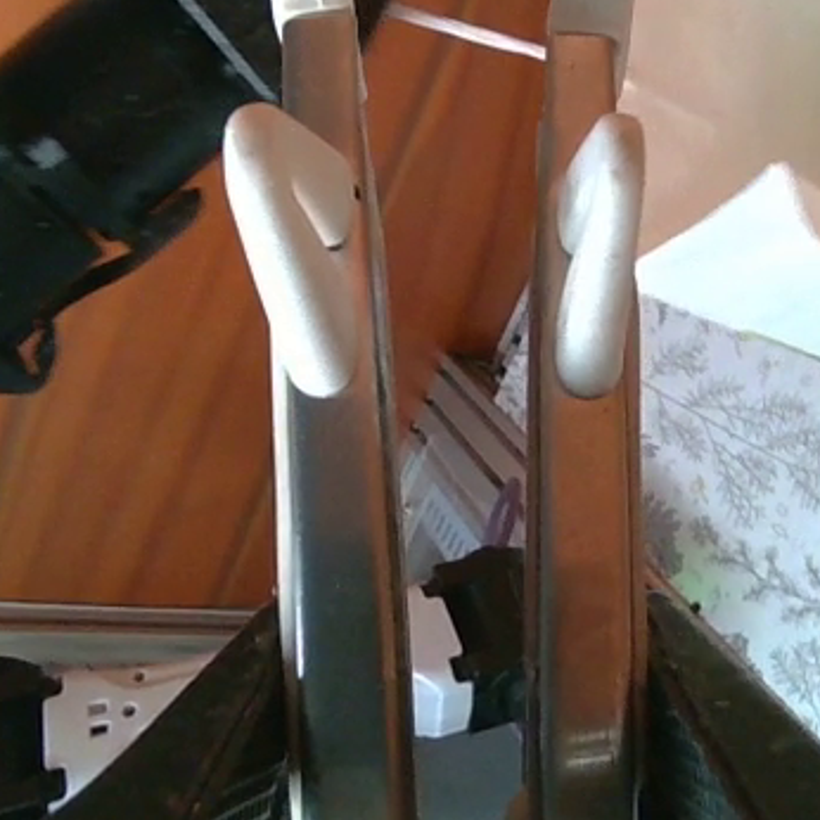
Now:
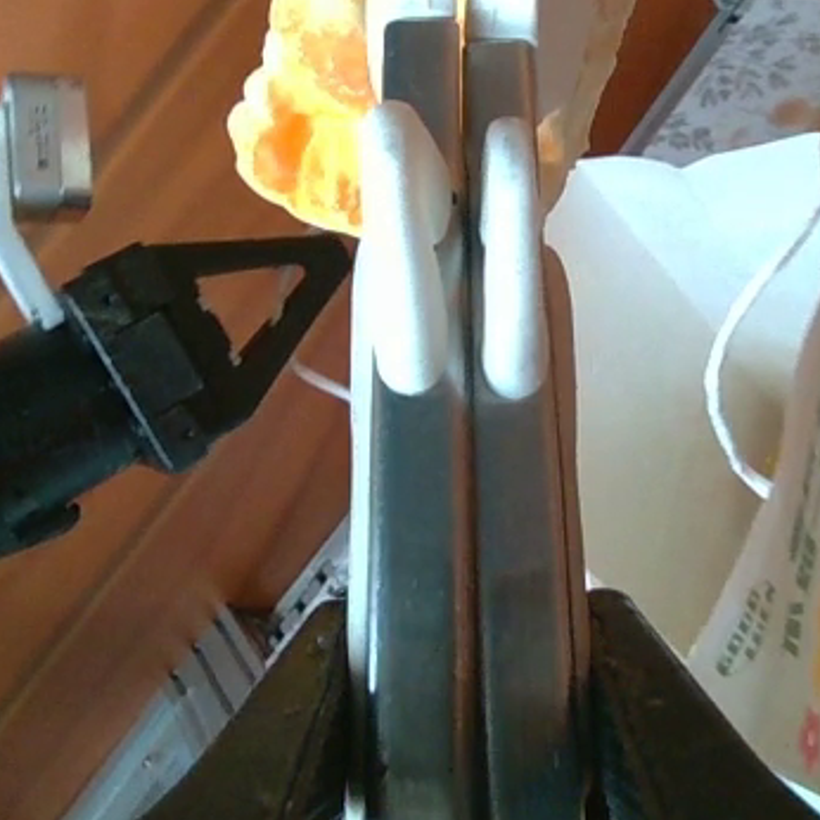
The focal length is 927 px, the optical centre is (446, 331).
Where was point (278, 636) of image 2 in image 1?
[502, 374]
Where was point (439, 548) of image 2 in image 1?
moved
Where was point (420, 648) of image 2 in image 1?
moved
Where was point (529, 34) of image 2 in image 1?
out of view
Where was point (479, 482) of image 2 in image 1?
moved
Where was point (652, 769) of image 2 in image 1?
on the gripper
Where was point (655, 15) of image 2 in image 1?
out of view
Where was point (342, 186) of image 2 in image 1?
moved
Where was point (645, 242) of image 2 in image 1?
out of view
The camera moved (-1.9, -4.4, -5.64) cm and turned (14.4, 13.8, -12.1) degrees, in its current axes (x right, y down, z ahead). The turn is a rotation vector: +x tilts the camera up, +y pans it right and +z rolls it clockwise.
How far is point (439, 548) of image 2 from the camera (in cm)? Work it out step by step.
Same point in image 1: it moved, so can't triangulate
Estimated depth ≈ 8.0 cm
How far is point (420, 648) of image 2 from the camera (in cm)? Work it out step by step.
Same point in image 1: it moved, so can't triangulate
Estimated depth ≈ 7.8 cm
